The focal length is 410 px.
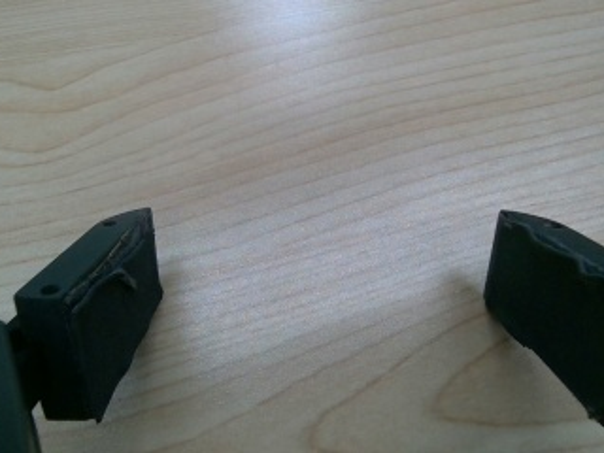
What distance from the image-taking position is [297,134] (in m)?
0.12

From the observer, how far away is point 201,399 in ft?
0.30

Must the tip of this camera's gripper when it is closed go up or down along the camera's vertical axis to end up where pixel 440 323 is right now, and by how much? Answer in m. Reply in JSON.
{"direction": "down", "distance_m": 0.021}

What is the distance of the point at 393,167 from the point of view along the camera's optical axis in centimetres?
12.0

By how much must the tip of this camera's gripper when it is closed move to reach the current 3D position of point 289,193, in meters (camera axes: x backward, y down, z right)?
(-0.003, -0.011, -0.008)

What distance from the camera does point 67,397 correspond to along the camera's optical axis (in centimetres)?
6.2

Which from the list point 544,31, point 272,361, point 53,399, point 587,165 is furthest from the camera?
point 544,31

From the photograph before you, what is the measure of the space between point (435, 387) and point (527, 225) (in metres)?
0.04

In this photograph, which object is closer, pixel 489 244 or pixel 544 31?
pixel 489 244

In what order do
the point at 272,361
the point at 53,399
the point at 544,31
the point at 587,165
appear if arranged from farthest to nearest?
1. the point at 544,31
2. the point at 587,165
3. the point at 272,361
4. the point at 53,399

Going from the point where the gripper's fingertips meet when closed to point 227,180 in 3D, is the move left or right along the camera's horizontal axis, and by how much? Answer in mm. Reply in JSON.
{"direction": "left", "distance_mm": 25}

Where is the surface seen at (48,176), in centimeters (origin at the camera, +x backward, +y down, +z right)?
(-11.4, -1.4, -7.3)

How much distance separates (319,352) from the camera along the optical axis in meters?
0.10

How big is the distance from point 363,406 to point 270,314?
0.03m

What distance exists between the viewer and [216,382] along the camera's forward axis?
9.3 centimetres

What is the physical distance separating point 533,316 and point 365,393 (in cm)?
3.9

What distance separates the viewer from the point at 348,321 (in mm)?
100

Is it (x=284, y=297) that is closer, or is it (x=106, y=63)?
(x=284, y=297)

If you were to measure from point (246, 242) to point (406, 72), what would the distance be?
0.08 m

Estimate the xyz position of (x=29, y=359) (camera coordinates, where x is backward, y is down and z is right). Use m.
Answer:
(-0.058, 0.020, -0.040)

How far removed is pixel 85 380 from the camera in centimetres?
6.2

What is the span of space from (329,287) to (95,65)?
0.11 meters

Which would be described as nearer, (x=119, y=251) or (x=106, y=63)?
(x=119, y=251)

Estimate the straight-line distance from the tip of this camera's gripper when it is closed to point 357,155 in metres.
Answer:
0.03

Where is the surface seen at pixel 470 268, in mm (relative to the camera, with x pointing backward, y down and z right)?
(-107, 11, 43)

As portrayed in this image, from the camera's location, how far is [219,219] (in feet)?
0.36
